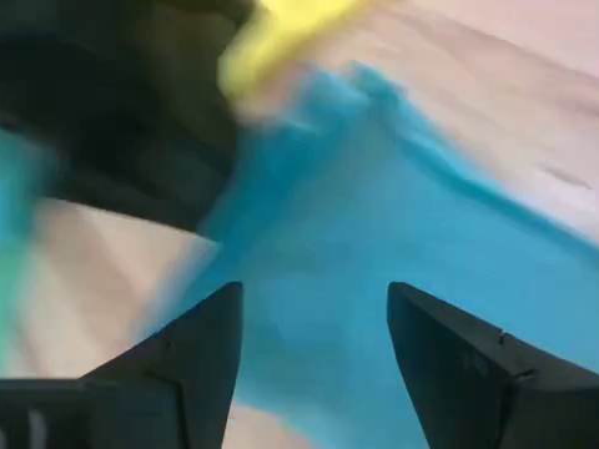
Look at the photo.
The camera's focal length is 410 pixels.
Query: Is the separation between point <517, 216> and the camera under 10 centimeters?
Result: No.
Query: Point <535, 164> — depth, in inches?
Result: 6.5 inches.
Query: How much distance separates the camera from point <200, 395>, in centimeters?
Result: 6.6 centimeters.
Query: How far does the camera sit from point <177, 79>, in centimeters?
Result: 10.7 centimeters.
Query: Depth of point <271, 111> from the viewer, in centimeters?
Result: 23.3 centimeters.
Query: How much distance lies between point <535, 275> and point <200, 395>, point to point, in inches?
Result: 5.5 inches.
